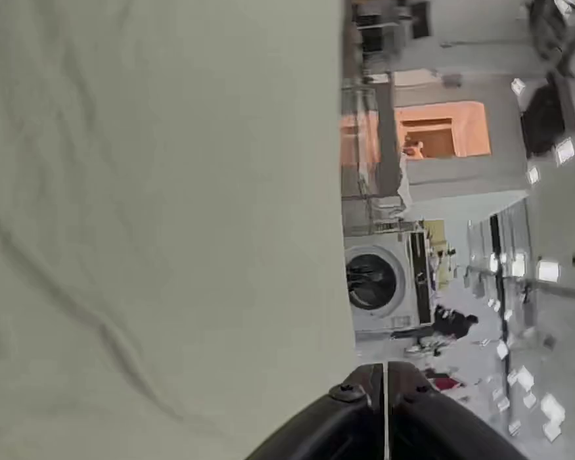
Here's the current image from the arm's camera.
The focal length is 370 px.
How far apart are the spot at pixel <439, 0> and the spot at pixel <244, 183> in real space, point to point, in cm? Round it.
653 cm
How far apart are the spot at pixel <184, 254> and the spot at pixel <336, 59> in real space, point to point, in cm? Round it.
103 cm
How far apart are the spot at pixel <173, 366> and the spot at pixel <197, 110> in real space, point to point, in cm? Round it.
28 cm
What's the z-distance of the spot at pixel <439, 0> from the camera, in cm? Round it.
519 cm
Which has the lower depth value, the spot at pixel <173, 366> or the spot at pixel <197, 110>?
The spot at pixel <173, 366>
depth of the spot at pixel <244, 183>
(Unit: cm) Round it.
55 cm
